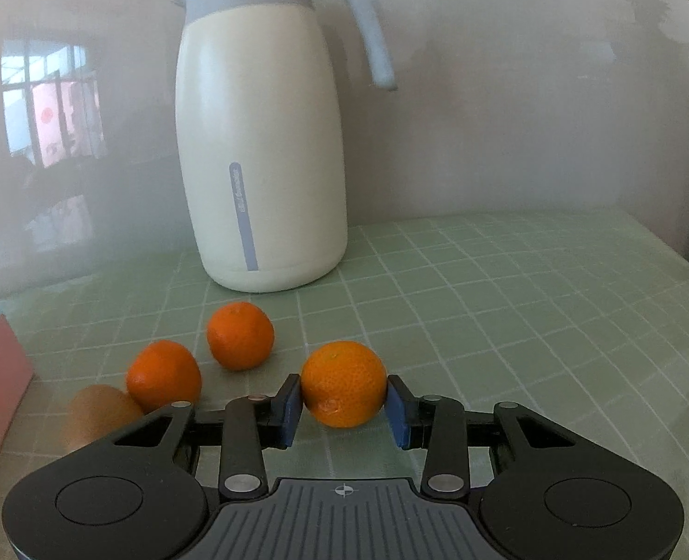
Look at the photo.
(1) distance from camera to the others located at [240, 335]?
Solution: Maybe 0.184 meters.
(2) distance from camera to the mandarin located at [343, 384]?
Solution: Maybe 0.124 meters.
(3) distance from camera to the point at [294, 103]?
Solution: Maybe 0.210 meters.
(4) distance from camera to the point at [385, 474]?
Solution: Maybe 0.136 meters.
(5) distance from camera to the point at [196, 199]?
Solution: Maybe 0.230 meters.
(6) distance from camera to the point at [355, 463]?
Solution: Maybe 0.142 meters.
